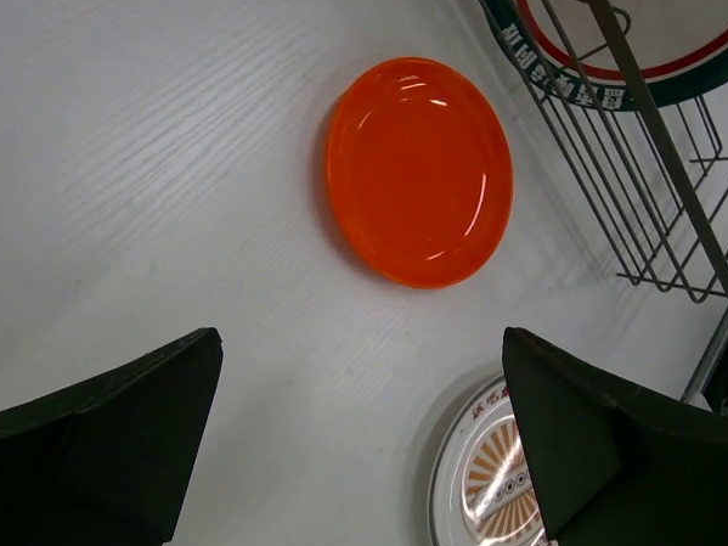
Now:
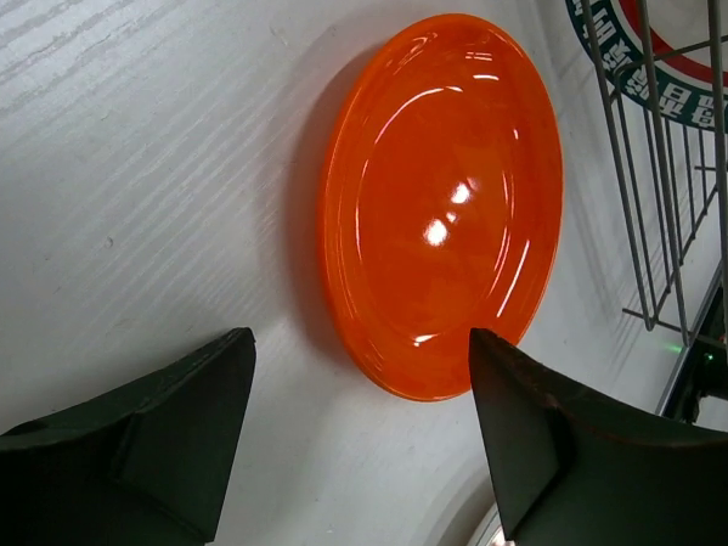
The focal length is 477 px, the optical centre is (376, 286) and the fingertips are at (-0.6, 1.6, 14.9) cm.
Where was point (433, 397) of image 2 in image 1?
[429, 284]
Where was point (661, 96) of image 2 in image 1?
[578, 93]
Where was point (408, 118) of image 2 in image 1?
[381, 123]
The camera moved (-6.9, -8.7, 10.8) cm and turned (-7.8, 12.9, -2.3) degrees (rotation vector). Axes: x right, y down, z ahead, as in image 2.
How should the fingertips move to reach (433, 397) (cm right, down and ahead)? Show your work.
In image 1: (429, 284)
Lens distortion: small
Without the rotation = (429, 284) rotated by (7.8, -12.9, 2.3) degrees = (322, 218)
Shift in y = 218 - 397 = -179 px
Pixels from centre = 218 - 286 = -68 px
Depth = (focal length * move down - pixels from centre * move ahead) / shift = (477 * (-8.7) - (-68) * 10.8) / (-179) = (-4149.9 - (-734.4)) / (-179) = -3415.5 / (-179) = 19.1 cm
Right of the camera = (x - centre x) * depth / focal length = (433 - 376) * 19.1 / 477 = 2.3 cm
Down from the camera = (y - centre y) * depth / focal length = (397 - 286) * 19.1 / 477 = 4.4 cm
From the fingertips = (right, down, depth) - fingertips = (2.3, 4.4, 19.1) - (-0.6, 1.6, 14.9) = (2.9, 2.8, 4.2) cm
Between the fingers? no
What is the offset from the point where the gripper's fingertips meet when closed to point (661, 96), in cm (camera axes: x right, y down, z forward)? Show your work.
In image 1: (578, 93)
Lens distortion: small
Without the rotation = (578, 93) rotated by (7.8, -12.9, 2.3) degrees = (478, 36)
Shift in x = 478 - 661 = -183 px
Pixels from centre = 478 - 376 = 102 px
Depth = (focal length * move right - pixels from centre * move ahead) / shift = (477 * (-6.9) - 102 * 10.8) / (-183) = (-3291.3 - 1101.6) / (-183) = -4392.9 / (-183) = 24.0 cm
Right of the camera ≈ 14.5 cm
Down from the camera ≈ -9.7 cm
From the fingertips = (right, down, depth) - fingertips = (14.5, -9.7, 24.0) - (-0.6, 1.6, 14.9) = (15.1, -11.3, 9.1) cm
Between the fingers? no
